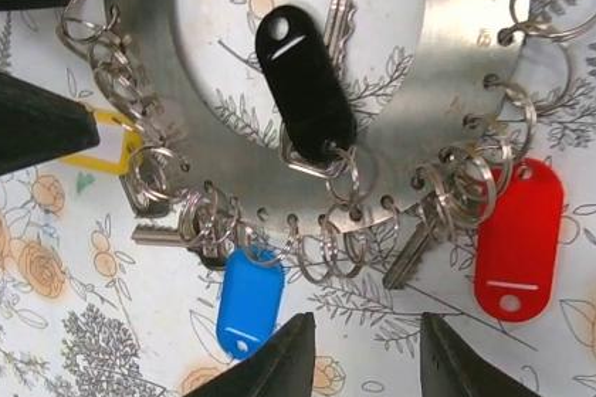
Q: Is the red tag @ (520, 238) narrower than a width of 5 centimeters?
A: Yes.
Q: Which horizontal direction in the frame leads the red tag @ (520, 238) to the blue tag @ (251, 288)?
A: Left.
